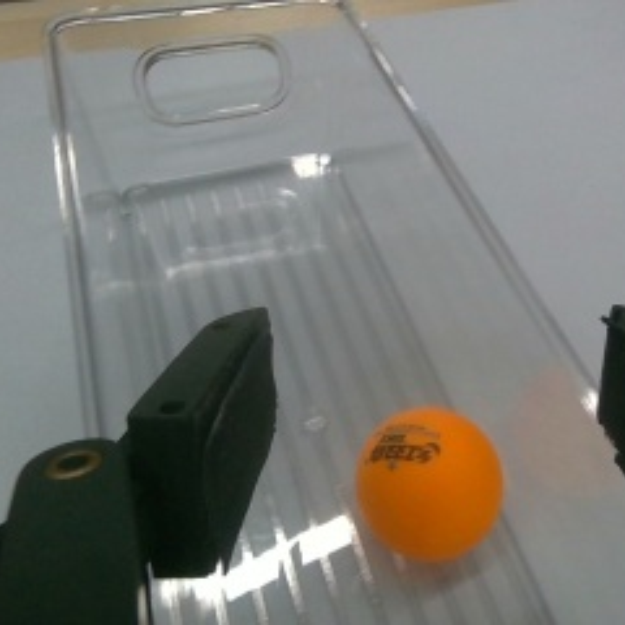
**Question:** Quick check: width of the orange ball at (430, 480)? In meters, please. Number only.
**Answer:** 0.040

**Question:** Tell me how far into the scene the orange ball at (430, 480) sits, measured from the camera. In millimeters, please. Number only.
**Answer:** 147

